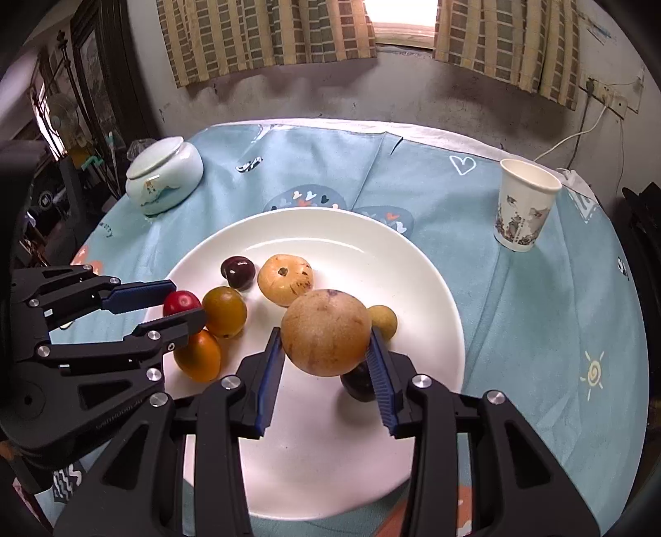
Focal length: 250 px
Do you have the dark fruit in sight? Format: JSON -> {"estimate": true}
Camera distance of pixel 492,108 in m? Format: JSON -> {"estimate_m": 0.581}
